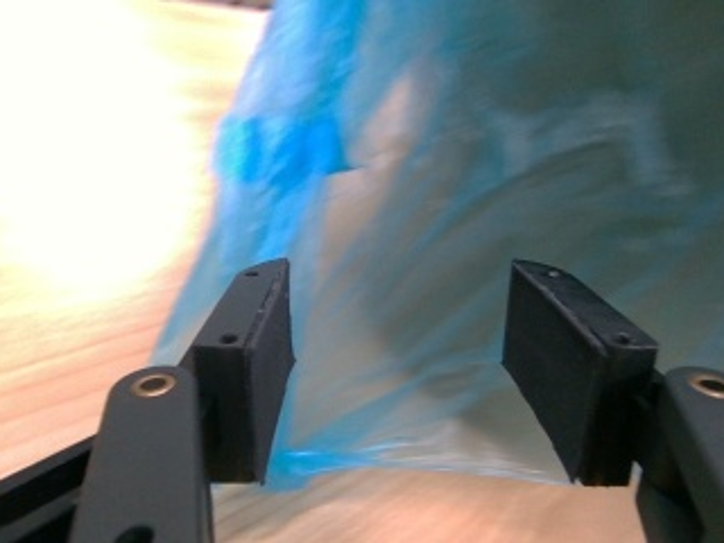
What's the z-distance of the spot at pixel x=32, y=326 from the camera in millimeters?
153 mm

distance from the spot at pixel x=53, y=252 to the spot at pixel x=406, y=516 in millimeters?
153 mm

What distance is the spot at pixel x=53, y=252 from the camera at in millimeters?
177 mm

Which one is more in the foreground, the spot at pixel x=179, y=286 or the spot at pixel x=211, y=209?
The spot at pixel x=179, y=286

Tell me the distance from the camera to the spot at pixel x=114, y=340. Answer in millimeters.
159 mm

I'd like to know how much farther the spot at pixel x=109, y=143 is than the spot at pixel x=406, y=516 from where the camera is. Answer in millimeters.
86 mm

